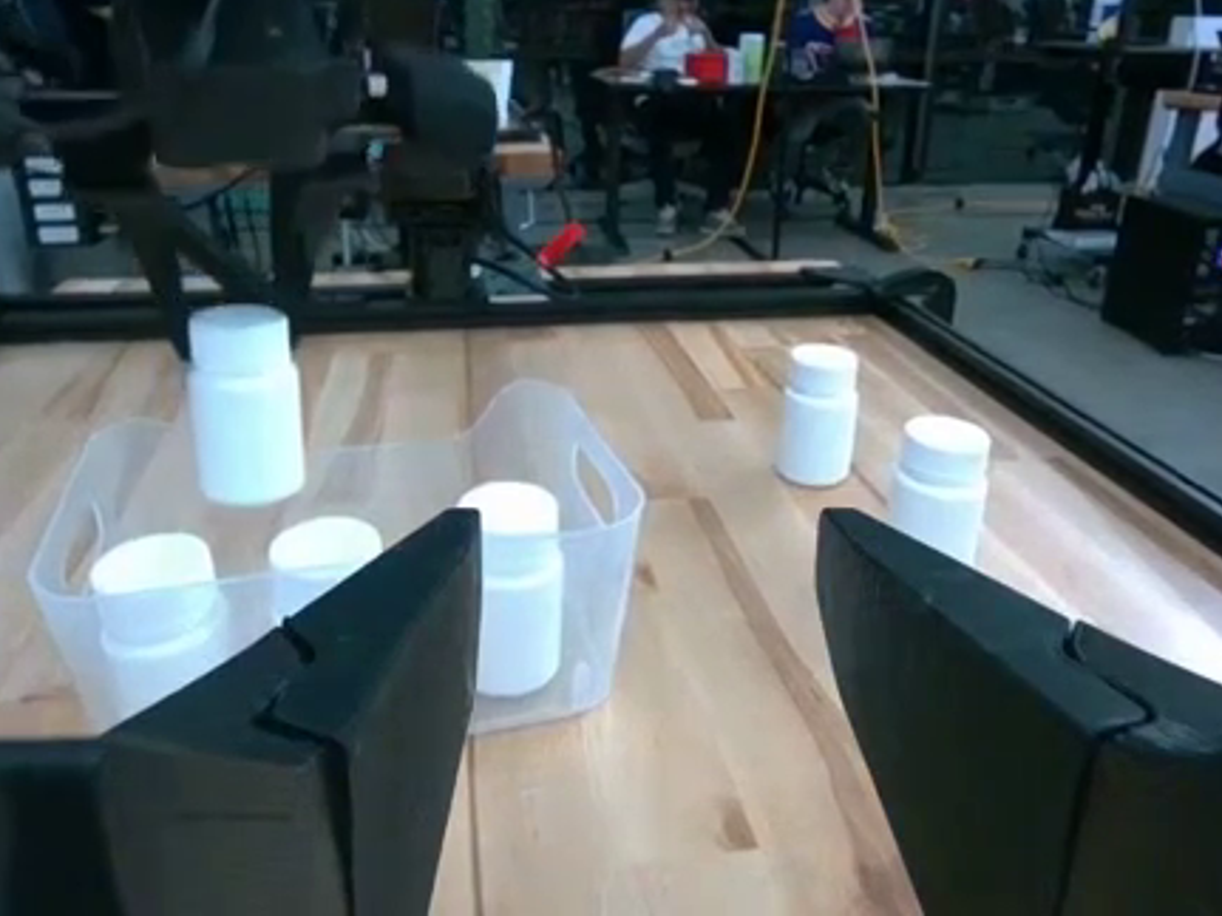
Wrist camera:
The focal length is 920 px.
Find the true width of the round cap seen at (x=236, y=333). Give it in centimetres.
3.4 centimetres
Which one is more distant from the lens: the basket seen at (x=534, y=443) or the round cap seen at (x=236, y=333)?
the basket
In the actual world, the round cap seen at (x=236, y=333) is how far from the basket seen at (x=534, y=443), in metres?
0.142 metres
